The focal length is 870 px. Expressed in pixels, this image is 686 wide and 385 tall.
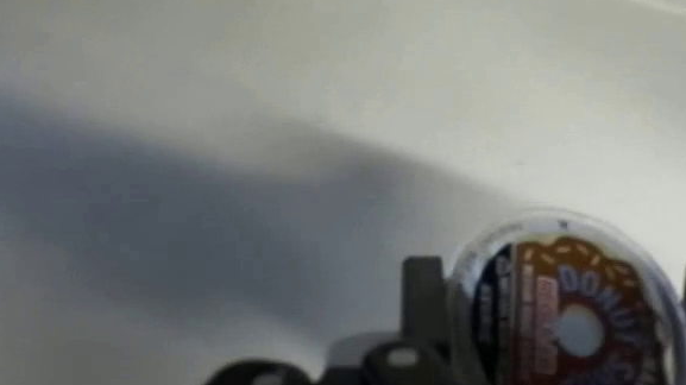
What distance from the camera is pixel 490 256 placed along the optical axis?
6.48 inches

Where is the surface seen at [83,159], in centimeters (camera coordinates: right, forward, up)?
(-6.7, 23.1, 0.8)

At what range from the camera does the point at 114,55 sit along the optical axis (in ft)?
0.81

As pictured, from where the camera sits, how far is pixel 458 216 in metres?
0.24

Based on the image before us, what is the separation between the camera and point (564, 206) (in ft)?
0.83

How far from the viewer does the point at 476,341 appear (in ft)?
0.51

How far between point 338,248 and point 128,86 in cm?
7.3

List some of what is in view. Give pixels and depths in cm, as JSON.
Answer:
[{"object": "pod", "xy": [574, 342], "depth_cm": 15.7}]

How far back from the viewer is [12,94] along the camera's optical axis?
0.24m

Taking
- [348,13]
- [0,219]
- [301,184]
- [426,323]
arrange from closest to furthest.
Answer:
1. [426,323]
2. [0,219]
3. [301,184]
4. [348,13]

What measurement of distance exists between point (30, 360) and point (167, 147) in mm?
65

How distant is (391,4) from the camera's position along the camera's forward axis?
27.5 centimetres

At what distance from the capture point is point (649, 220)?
25.6 cm

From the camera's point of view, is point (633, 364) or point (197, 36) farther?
point (197, 36)

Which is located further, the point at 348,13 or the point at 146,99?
the point at 348,13

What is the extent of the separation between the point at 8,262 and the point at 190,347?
0.158ft

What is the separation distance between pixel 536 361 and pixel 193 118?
127 millimetres

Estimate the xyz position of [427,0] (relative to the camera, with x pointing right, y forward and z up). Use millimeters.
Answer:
(27, 278, 61)
